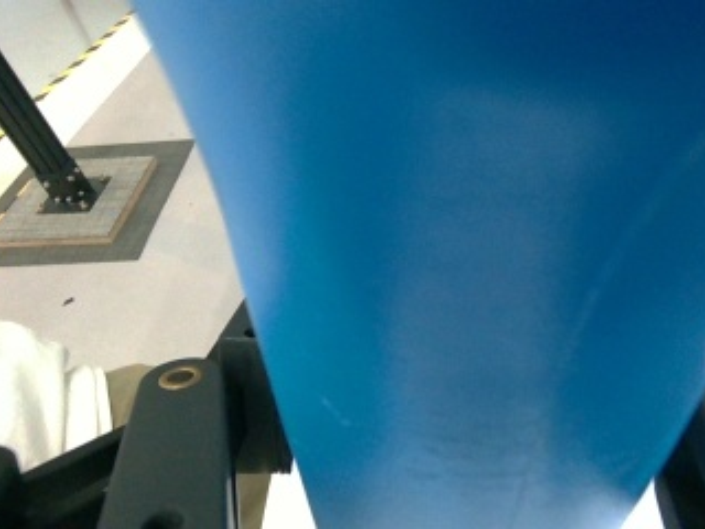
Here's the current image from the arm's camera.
* **dist the point at (291, 404) to the point at (470, 309) (cm):** 3.1
* **depth diff the point at (9, 177) - the point at (470, 309) (cm):** 184.6
* **farther target (the point at (507, 300), the point at (29, 51)):** point at (29, 51)
* **measured depth of the point at (29, 490) (cm):** 6.7
